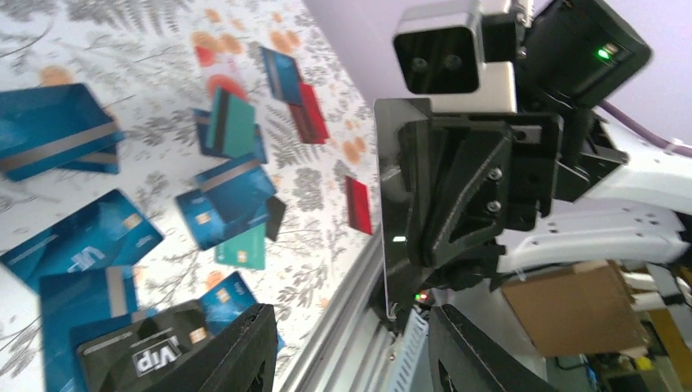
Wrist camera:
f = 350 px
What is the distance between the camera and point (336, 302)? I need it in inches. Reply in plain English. From where the picture was taken, point (336, 302) is about 16.3 inches away.
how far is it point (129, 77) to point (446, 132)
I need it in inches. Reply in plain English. A string stretched from point (129, 77) to point (446, 132) would measure 11.4 inches.
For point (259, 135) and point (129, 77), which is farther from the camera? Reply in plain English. From the camera's viewpoint, the farther of point (259, 135) and point (129, 77) is point (259, 135).
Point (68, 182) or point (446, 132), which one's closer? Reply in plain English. Between point (446, 132) and point (68, 182), the one more in the foreground is point (446, 132).
